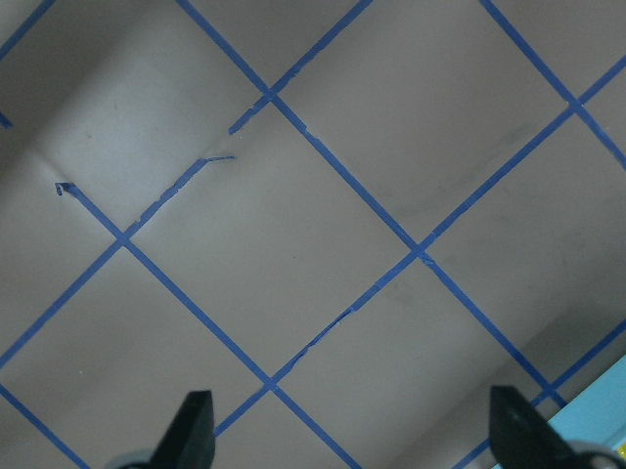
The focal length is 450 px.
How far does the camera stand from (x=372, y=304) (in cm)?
53.9

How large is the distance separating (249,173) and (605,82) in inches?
16.30

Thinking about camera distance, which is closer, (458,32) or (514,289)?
(458,32)

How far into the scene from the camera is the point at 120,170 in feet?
1.716

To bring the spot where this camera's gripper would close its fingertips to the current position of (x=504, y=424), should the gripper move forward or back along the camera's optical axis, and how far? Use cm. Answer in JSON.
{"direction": "back", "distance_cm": 2.5}

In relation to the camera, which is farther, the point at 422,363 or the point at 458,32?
the point at 422,363

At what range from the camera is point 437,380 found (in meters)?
0.550

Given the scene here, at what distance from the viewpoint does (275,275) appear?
0.536m

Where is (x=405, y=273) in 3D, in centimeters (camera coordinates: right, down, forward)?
(10.2, 4.9, 53.4)

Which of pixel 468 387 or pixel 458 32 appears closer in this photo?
pixel 458 32

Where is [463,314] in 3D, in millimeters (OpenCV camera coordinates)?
(172, 99, 539)

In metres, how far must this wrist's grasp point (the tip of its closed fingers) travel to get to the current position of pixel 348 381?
0.412

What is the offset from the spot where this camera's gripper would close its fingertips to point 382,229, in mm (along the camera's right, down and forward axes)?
(64, -63, 368)

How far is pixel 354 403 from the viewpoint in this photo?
555mm

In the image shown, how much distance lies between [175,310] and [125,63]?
28.9 cm

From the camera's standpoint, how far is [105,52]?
50.7 cm

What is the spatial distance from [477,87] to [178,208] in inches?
14.49

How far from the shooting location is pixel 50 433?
1.848 ft

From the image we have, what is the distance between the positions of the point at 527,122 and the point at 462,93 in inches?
3.22

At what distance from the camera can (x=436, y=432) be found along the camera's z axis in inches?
21.98

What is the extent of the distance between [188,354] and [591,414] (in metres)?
0.472

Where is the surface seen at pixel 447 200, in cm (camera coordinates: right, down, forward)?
(14.9, -3.6, 52.3)

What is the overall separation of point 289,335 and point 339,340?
0.202ft

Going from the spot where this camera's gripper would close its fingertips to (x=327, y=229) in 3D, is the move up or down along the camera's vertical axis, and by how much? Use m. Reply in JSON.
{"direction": "up", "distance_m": 0.063}

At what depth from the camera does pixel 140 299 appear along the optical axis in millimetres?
542
